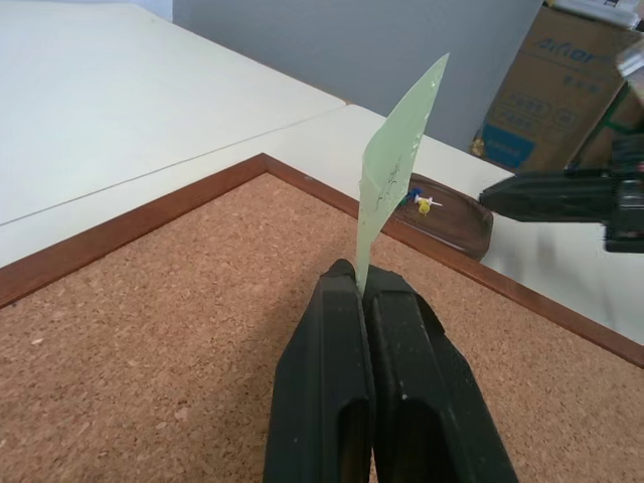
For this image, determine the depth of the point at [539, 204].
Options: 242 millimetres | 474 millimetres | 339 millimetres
242 millimetres
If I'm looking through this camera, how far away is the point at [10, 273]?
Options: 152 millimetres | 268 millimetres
152 millimetres
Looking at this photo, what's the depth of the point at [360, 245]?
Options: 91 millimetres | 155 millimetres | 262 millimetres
91 millimetres
